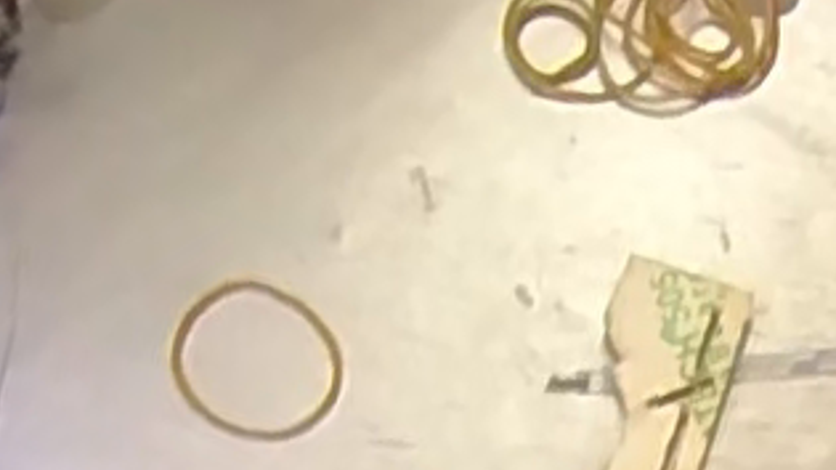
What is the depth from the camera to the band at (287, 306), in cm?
38.2
